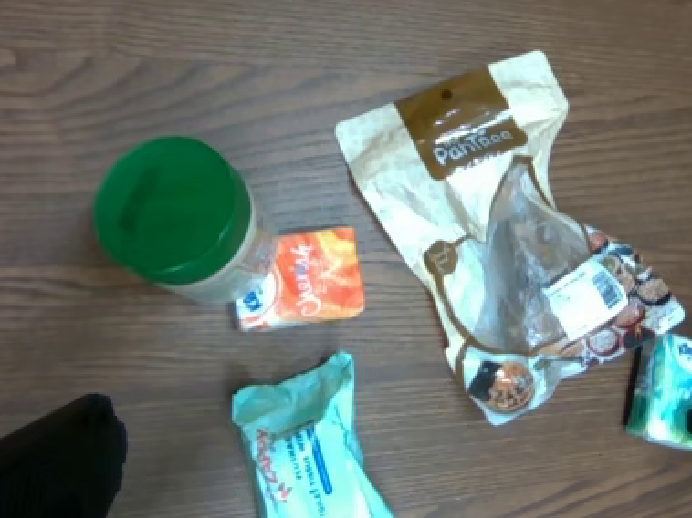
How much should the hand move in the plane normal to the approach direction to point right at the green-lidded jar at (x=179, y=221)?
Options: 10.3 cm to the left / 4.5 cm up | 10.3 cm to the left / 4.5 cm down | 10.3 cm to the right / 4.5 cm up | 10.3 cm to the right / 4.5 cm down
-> 10.3 cm to the left / 4.5 cm down
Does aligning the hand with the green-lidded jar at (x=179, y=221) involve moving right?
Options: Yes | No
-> No
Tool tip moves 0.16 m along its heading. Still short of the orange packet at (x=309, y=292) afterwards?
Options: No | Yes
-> Yes
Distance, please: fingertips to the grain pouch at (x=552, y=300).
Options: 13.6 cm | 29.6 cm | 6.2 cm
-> 29.6 cm
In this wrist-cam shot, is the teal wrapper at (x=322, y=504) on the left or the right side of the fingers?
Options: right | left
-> left
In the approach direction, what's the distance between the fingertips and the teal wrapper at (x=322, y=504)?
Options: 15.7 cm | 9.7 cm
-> 15.7 cm
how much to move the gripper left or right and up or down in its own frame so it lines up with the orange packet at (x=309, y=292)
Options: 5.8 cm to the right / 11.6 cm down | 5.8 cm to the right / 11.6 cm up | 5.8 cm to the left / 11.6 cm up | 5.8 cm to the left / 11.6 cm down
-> 5.8 cm to the left / 11.6 cm down
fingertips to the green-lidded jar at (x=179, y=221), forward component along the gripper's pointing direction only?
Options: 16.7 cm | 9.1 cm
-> 16.7 cm
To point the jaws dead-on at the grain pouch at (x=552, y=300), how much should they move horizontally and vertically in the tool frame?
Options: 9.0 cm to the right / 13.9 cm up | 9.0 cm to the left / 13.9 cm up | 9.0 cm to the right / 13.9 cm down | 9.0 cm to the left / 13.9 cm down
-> 9.0 cm to the right / 13.9 cm down
